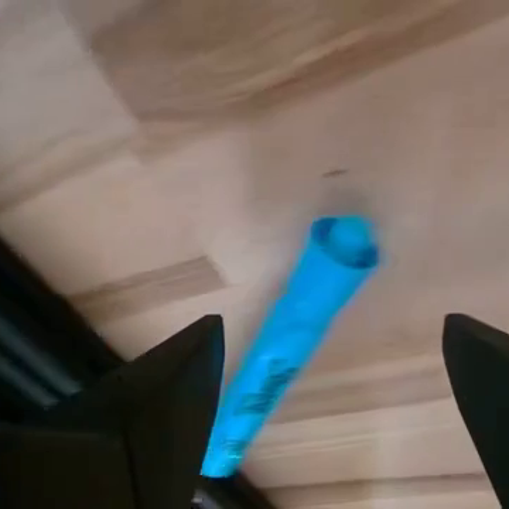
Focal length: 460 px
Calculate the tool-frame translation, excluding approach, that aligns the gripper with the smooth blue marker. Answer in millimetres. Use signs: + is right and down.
(-9, -3)
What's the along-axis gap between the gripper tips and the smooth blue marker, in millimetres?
5
